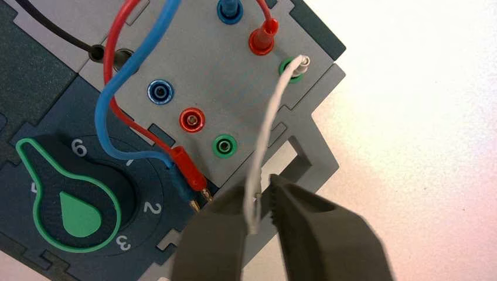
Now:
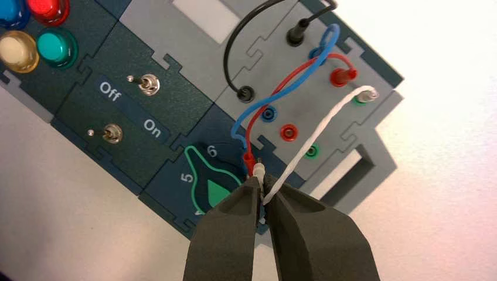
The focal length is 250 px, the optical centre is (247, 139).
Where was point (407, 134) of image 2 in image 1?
[353, 127]
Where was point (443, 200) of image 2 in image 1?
[390, 201]
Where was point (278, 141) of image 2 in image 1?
[178, 133]
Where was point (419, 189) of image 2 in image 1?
[367, 190]
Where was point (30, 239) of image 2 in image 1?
out of view
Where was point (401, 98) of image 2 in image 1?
[343, 74]
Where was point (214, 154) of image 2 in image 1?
[82, 153]
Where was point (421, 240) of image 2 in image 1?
hidden
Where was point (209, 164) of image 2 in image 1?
[61, 167]
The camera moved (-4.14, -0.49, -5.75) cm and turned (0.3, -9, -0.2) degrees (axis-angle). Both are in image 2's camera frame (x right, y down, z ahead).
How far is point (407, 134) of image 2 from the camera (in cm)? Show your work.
Match in image 1: (353, 127)
Lens distortion: small
Without the rotation = (353, 127) rotated by (-0.3, 9, 0.2) degrees = (403, 128)
Shift in y = 128 - 134 = -6 px, too small to triangulate
Depth by eye ≈ 28.0 cm
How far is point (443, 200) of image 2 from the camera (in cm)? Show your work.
Match in image 1: (390, 201)
Lens distortion: small
Without the rotation = (390, 201) rotated by (-0.3, 9, 0.2) degrees = (448, 210)
Shift in y = 210 - 200 = 10 px
Pixels from centre = 210 - 139 = 71 px
Depth = (focal length · move down - pixels from centre · move ahead) / shift = (250 · (-0.49) - 71 · (-5.75)) / 10 = (-122.5 - (-408.25)) / 10 = 285.75 / 10 = 28.6 cm
